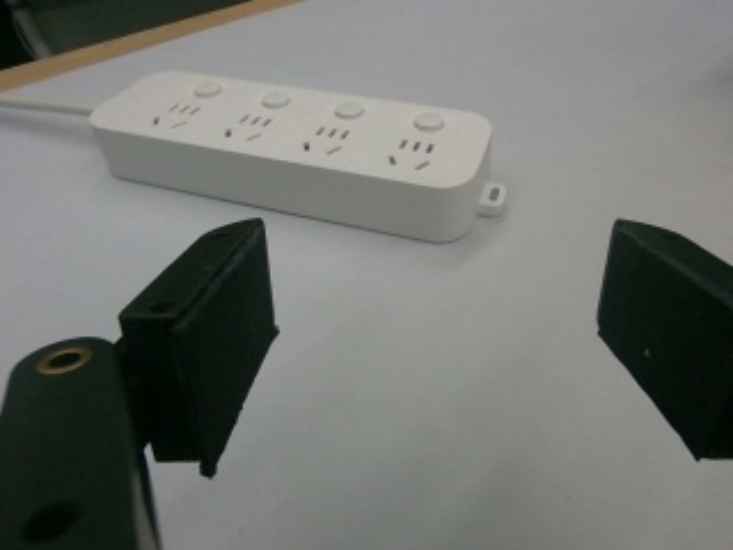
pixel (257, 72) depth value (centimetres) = 36.5
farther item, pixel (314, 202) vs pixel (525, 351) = pixel (314, 202)
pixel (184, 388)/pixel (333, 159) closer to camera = pixel (184, 388)
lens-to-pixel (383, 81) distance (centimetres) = 34.2
